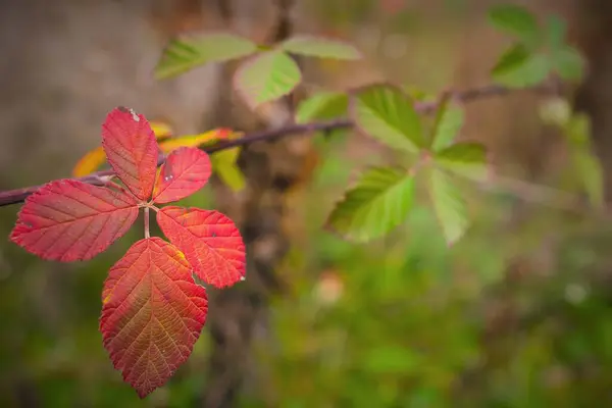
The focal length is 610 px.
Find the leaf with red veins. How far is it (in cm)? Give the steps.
Location: (151, 314)
Edge pixels: (145, 396), (157, 237)
Apparent size = √((157 - 145)² + (396 - 237)²) = 159 px
Real size ≈ 5.3 cm
Distance = focal length · real size / apparent size = 610 · 5.3 / 159 = 20.3 cm
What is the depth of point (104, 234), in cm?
19.8
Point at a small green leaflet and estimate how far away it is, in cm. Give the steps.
Location: (201, 52)
Edge pixels: (157, 63), (251, 41)
Apparent size = √((251 - 157)² + (63 - 41)²) = 97 px
Real size ≈ 4.4 cm
Distance = focal length · real size / apparent size = 610 · 4.4 / 97 = 27.7 cm
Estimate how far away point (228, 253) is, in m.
0.213
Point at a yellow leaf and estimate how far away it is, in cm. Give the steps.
Location: (195, 139)
Edge pixels: (159, 147), (236, 134)
Apparent size = √((236 - 159)² + (147 - 134)²) = 78 px
Real size ≈ 3.2 cm
Distance = focal length · real size / apparent size = 610 · 3.2 / 78 = 25.0 cm
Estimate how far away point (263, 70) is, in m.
0.264
